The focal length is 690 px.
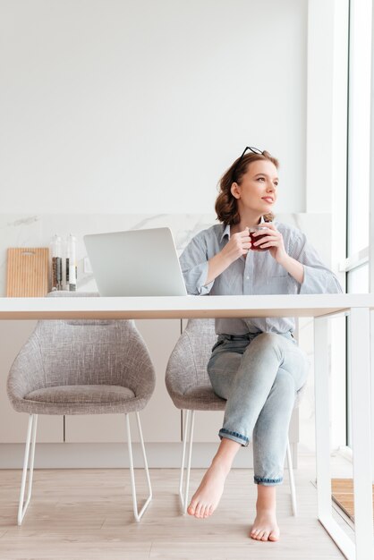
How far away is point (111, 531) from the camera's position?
2090mm

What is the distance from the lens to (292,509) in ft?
7.70

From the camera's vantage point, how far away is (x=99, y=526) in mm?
2156

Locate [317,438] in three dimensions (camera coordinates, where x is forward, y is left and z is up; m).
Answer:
(2.12, -0.40, -0.49)

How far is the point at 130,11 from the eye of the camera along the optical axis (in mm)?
4199

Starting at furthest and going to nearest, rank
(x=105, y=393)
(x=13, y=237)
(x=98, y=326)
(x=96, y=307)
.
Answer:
(x=13, y=237) > (x=98, y=326) > (x=105, y=393) > (x=96, y=307)

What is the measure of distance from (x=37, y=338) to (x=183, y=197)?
1.70 m

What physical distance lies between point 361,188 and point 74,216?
5.39ft

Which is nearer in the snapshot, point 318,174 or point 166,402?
point 166,402

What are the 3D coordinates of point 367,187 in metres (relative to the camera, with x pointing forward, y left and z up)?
(3.60, -0.95, 0.49)

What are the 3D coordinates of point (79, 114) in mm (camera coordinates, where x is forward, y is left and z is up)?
(4148, 651, 997)

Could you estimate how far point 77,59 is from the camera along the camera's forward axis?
13.7 feet

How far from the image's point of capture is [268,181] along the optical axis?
243cm

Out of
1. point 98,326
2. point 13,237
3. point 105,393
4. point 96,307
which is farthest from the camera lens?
point 13,237

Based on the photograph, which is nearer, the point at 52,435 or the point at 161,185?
the point at 52,435

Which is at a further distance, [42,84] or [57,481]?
[42,84]

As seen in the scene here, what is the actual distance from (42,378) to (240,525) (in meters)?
0.97

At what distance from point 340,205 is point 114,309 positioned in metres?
2.77

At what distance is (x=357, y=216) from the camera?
3854 millimetres

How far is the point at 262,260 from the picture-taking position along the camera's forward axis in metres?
2.31

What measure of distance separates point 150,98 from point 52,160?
703 mm

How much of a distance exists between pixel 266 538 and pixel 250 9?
10.8ft

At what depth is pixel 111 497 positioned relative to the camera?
8.40 feet
